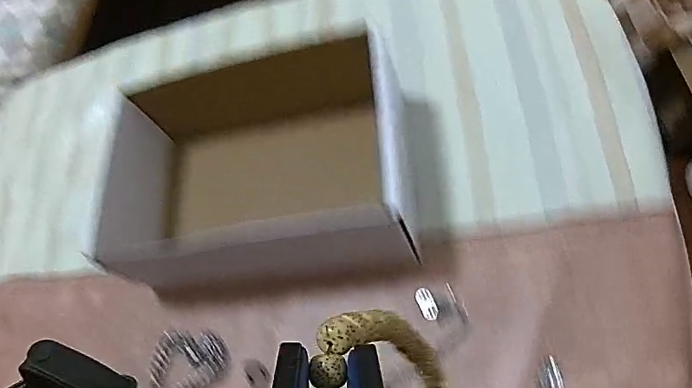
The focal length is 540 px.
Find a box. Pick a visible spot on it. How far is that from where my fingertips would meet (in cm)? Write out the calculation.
Where the fingertips would meet: pixel (331, 371), depth ≈ 12.9 cm
Box: pixel (269, 168), depth ≈ 35.0 cm
Ahead = object depth − fingertip depth = 35.0 − 12.9 = 22.1 cm
Right of the fingertips ≈ -3.9 cm
Down from the fingertips ≈ -7.3 cm
Straight-line distance = √(ahead² + right² + down²) = √(22.1² + (-3.9)² + (-7.3)²) = 23.6 cm
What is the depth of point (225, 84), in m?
0.330
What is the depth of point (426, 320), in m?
0.283
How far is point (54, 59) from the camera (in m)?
0.576
